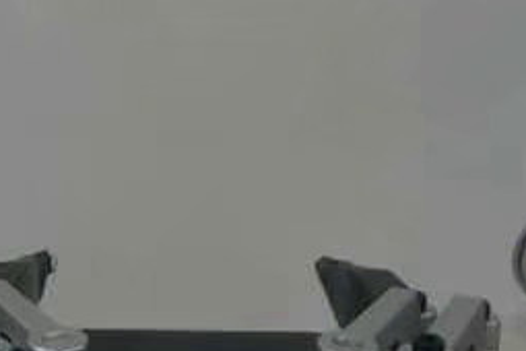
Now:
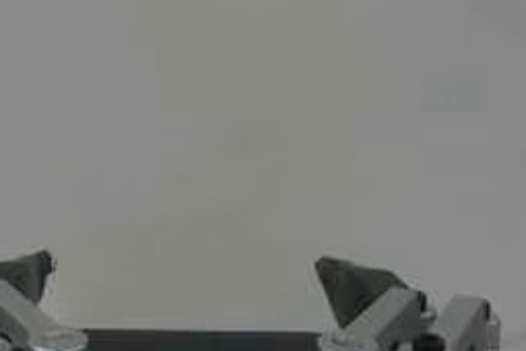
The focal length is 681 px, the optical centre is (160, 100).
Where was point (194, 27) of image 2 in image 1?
[161, 61]
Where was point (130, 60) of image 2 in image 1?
[97, 92]
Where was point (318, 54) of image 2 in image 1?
[284, 90]
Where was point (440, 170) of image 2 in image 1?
[403, 207]
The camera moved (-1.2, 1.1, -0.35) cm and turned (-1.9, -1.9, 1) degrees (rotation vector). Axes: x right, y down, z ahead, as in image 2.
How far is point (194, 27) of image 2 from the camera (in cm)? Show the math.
Same point in image 1: (161, 61)
Lens distortion: small
With the camera's turn undone = (161, 61) rotated by (1.9, 1.9, -1) degrees = (183, 38)
Shift in x = 183 - 194 = -11 px
Pixels from centre = 183 - 160 = 23 px
Depth = (focal length * move right - pixels from centre * move ahead) / shift = (681 * (-1.2) - 23 * (-0.35)) / (-11) = (-817.2 - (-8.05)) / (-11) = -809.15 / (-11) = 73.6 cm
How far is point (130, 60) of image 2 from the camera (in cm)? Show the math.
Same point in image 1: (97, 92)
Lens distortion: small
With the camera's turn undone = (97, 92) rotated by (1.9, 1.9, -1) degrees = (119, 70)
Shift in x = 119 - 130 = -11 px
Pixels from centre = 119 - 160 = -41 px
Depth = (focal length * move right - pixels from centre * move ahead) / shift = (681 * (-1.2) - (-41) * (-0.35)) / (-11) = (-817.2 - 14.35) / (-11) = -831.55 / (-11) = 75.6 cm
